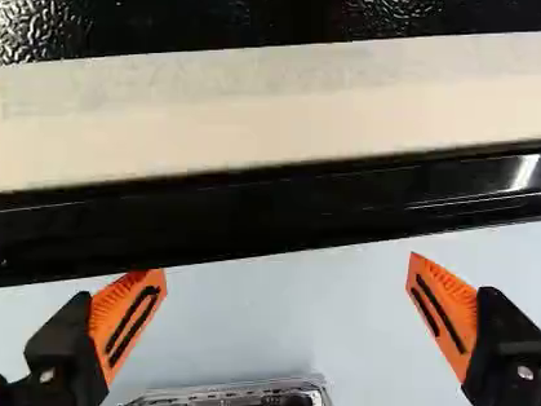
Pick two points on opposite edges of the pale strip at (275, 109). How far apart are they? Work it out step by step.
Physical size ≈ 4.9 cm
Edge pixels: (270, 48), (281, 163)
Size in the image = √((281 - 270)² + (163 - 48)²) = 116 px
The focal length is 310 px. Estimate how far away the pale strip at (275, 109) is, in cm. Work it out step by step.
Depth = focal length × physical size / size in the image = 310 × 4.9 / 116 = 13.1 cm
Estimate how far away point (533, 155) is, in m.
0.147
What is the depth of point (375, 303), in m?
0.948
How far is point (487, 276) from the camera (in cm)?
98.9
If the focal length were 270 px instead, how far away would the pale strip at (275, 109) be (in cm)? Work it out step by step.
Depth = focal length × physical size / size in the image = 270 × 4.9 / 116 = 11.4 cm
